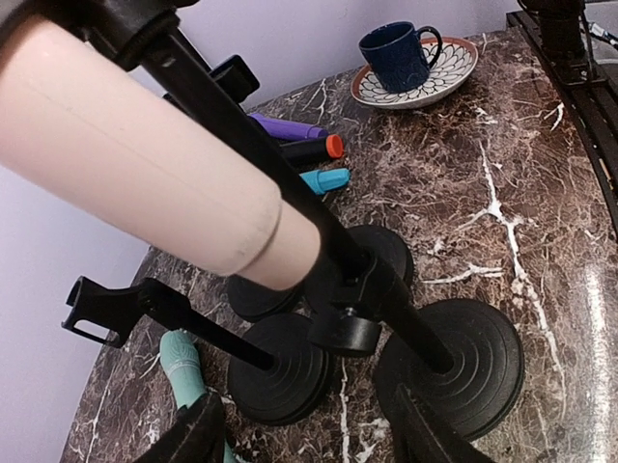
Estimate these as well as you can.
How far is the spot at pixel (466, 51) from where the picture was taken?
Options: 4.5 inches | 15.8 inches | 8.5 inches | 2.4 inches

15.8 inches

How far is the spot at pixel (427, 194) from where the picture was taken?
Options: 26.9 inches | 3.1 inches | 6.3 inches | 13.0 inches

13.0 inches

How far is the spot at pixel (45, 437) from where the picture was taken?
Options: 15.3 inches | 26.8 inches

15.3 inches

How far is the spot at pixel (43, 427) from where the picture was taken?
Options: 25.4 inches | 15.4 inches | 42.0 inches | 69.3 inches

15.4 inches

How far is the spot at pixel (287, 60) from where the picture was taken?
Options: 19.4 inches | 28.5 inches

28.5 inches

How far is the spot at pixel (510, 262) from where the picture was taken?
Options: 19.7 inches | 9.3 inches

9.3 inches

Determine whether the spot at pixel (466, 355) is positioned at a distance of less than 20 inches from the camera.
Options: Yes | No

Yes

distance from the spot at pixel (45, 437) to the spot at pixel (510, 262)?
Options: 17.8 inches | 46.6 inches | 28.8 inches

28.8 inches

